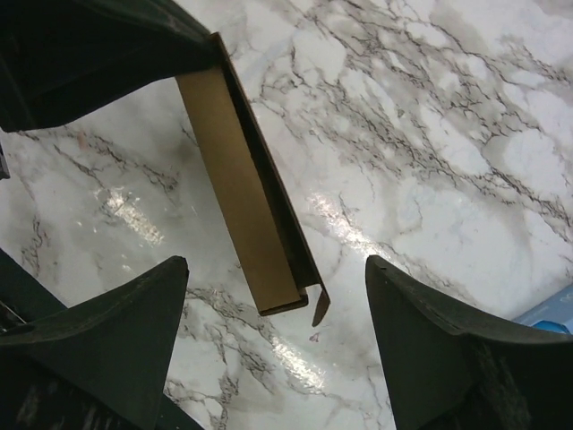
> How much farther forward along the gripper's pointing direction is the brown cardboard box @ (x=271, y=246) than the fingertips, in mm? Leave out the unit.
20
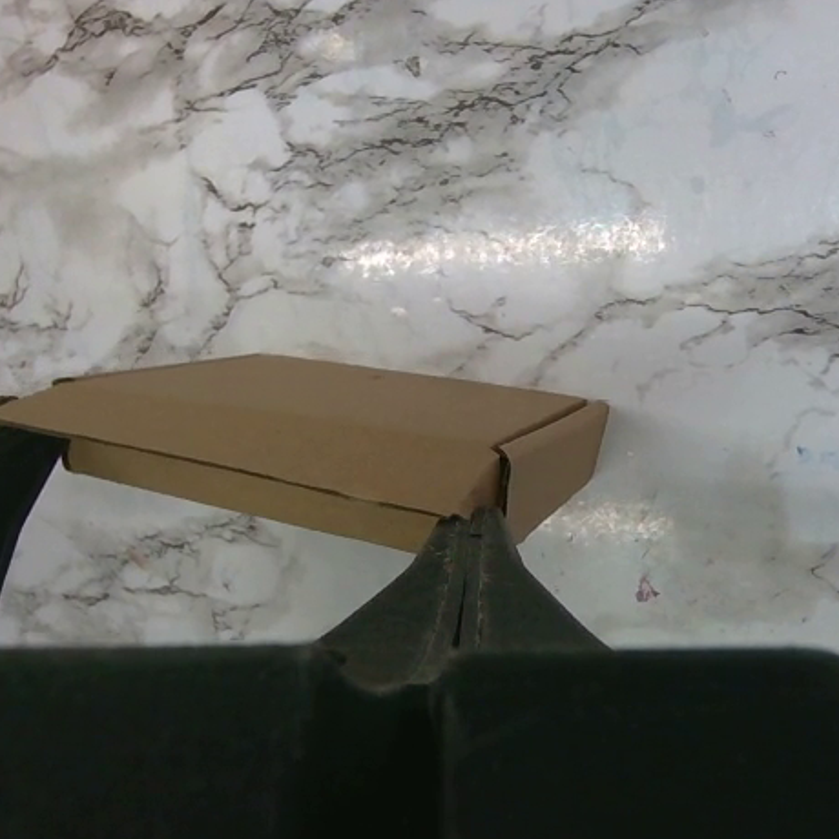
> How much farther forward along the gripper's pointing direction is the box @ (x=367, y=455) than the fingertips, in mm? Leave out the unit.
19
